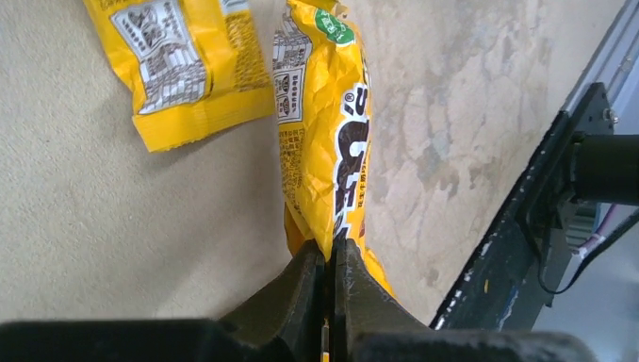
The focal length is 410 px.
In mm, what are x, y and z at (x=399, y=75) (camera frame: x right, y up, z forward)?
(47, 62, 235)

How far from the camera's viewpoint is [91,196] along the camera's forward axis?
14.9cm

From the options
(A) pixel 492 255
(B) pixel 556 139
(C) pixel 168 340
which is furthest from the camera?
(B) pixel 556 139

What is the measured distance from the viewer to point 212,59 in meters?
0.15

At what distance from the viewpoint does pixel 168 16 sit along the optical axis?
14.4 cm

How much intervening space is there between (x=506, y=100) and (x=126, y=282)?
284mm

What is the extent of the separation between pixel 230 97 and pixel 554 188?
0.999ft

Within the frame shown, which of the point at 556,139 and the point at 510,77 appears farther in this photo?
the point at 556,139

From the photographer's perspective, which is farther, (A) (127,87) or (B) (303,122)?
(A) (127,87)

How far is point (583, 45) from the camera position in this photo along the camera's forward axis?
15.24 inches

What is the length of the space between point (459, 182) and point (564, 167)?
0.14 meters

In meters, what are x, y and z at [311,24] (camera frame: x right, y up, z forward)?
(-0.002, 0.048, 0.124)

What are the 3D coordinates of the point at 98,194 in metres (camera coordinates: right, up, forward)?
(-0.079, -0.005, 0.151)

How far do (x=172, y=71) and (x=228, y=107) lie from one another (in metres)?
0.03

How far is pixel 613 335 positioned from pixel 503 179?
13.49 inches

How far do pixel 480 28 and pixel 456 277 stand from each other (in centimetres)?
17.9

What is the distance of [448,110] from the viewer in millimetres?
265

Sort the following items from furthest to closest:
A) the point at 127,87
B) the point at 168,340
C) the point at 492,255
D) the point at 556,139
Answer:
the point at 556,139
the point at 492,255
the point at 127,87
the point at 168,340

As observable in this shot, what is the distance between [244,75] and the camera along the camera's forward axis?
163 millimetres

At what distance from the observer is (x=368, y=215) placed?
0.23 m

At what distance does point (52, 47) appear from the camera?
13.9 centimetres

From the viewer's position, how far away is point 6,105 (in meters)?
0.13

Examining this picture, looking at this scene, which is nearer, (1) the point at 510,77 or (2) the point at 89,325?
(2) the point at 89,325
